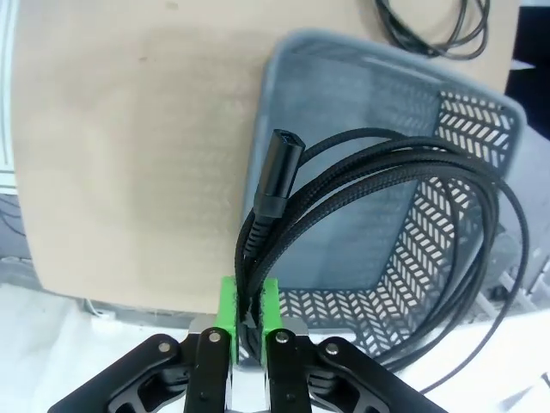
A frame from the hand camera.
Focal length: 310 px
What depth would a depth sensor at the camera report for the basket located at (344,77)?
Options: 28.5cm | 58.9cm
28.5cm
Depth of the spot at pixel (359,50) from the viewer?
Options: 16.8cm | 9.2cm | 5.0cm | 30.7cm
16.8cm
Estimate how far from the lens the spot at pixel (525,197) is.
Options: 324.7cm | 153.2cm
153.2cm
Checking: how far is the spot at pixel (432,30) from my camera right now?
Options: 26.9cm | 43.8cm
26.9cm
